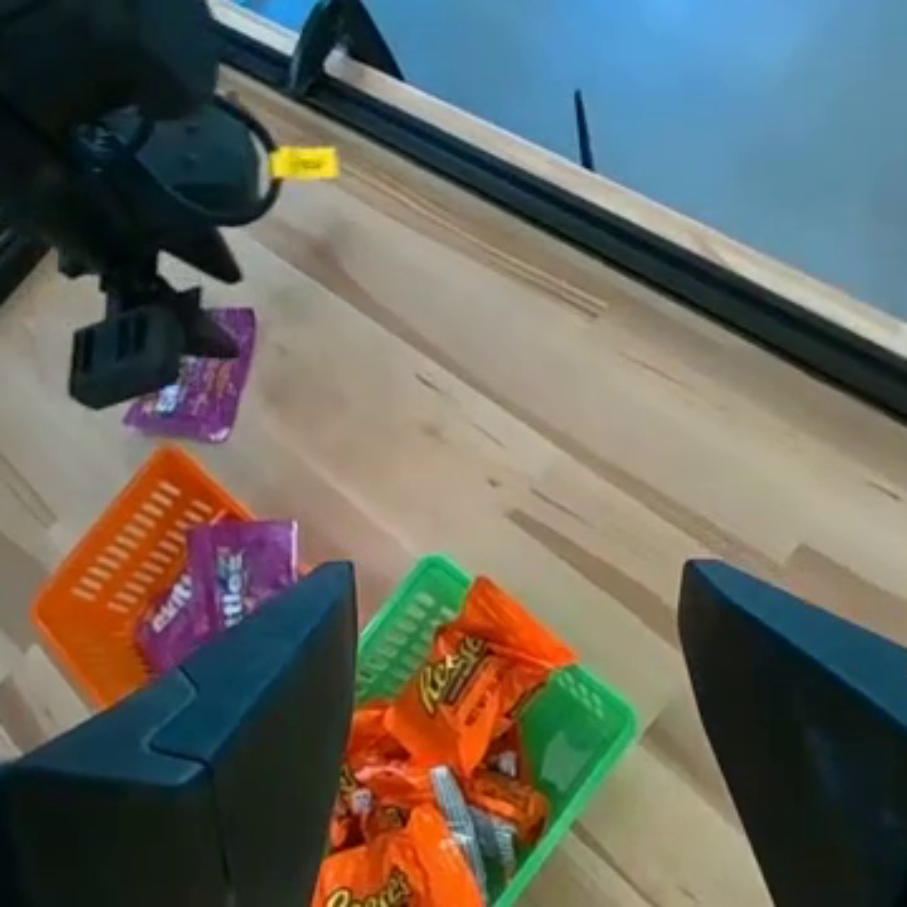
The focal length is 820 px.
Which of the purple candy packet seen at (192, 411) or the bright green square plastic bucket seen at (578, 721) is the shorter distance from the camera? The bright green square plastic bucket is nearer.
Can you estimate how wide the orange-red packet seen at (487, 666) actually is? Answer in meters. Just about 0.042 m.
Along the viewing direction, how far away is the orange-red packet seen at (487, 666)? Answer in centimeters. Somewhere near 32.4 cm.
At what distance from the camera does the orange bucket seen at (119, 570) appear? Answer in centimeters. I'd say 43.3 cm.
